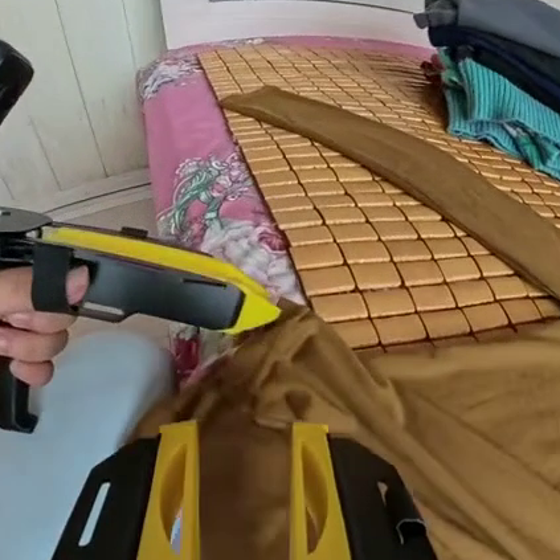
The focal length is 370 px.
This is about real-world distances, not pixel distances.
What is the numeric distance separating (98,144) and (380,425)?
114.5 cm

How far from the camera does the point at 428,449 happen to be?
181 millimetres

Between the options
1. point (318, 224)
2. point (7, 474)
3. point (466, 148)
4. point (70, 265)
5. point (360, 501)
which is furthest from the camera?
point (466, 148)

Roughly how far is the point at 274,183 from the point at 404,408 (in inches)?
9.02

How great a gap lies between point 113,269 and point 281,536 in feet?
0.495

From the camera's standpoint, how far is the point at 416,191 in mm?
347

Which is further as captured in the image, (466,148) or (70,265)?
(466,148)

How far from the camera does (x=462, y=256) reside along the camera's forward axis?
29.7 cm

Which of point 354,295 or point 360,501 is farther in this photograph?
point 354,295

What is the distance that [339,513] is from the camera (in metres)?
0.071

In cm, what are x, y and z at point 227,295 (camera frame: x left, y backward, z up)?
(2.2, -15.4, -0.6)

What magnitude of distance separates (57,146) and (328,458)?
3.943ft

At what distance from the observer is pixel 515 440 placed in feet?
0.622

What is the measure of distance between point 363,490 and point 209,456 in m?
0.132

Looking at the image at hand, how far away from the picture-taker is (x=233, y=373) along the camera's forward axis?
20.8cm

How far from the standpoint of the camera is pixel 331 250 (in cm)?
27.9

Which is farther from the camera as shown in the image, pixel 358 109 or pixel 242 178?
pixel 358 109

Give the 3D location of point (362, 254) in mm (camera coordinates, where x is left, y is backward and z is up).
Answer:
(-60, -281, 20)

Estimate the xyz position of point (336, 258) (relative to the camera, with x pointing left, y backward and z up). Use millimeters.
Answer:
(-40, -274, 16)

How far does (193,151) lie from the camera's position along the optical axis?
1.322ft

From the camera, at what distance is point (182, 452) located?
0.088 meters

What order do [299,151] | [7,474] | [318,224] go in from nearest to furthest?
[7,474] < [318,224] < [299,151]

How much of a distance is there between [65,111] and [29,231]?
41.07 inches
